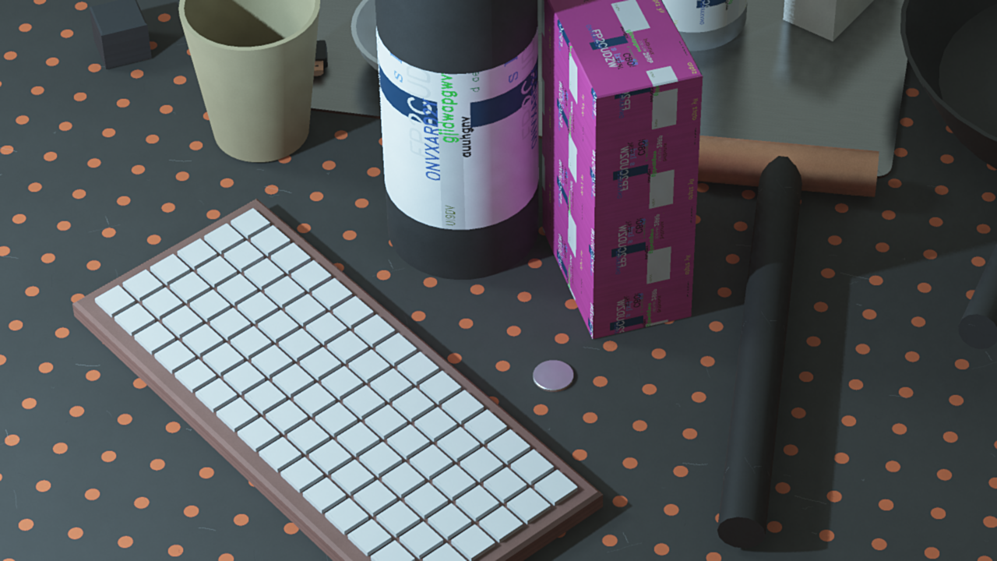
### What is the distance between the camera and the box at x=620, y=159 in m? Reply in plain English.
The z-distance from the camera to the box at x=620, y=159 is 1.51 meters.

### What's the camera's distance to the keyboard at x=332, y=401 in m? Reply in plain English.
The distance from the camera to the keyboard at x=332, y=401 is 1.55 meters.

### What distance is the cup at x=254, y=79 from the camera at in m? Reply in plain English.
The estimated depth of the cup at x=254, y=79 from the camera is 1.65 meters.

